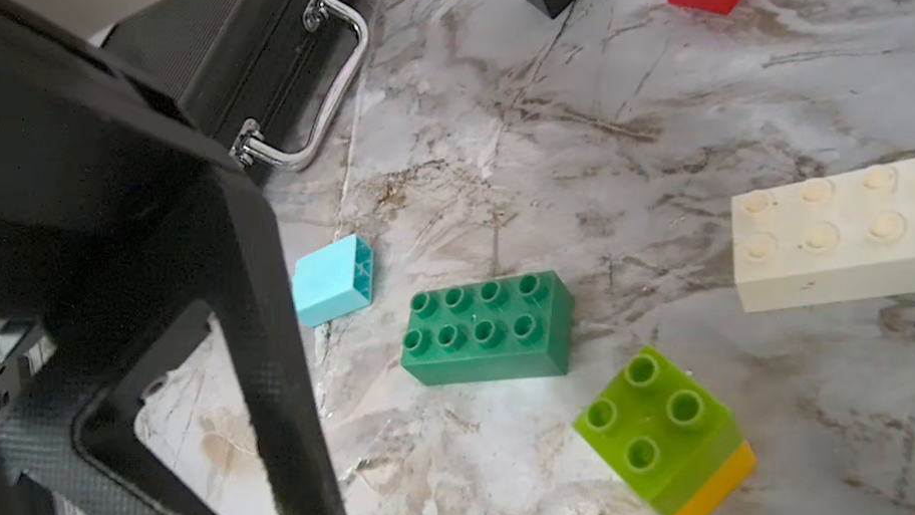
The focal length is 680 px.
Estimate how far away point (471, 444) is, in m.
0.26
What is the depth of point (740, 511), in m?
0.20
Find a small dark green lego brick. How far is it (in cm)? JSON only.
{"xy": [490, 329], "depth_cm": 25.1}
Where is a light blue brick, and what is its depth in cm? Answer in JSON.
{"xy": [336, 271], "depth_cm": 32.3}
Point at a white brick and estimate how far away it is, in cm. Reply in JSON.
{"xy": [884, 229], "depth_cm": 19.1}
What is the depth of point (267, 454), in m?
0.11
